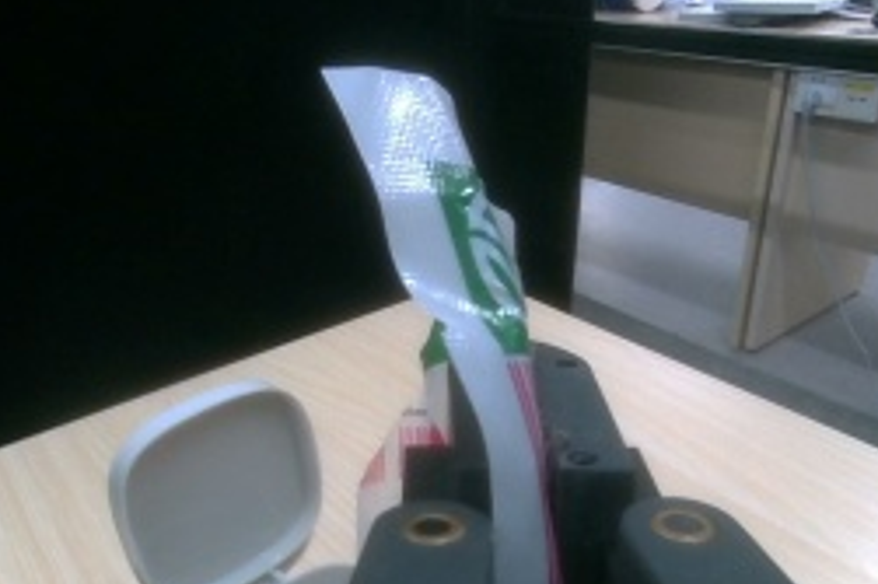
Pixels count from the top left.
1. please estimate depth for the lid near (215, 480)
About 26 centimeters.
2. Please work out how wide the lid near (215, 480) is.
About 7 centimeters.
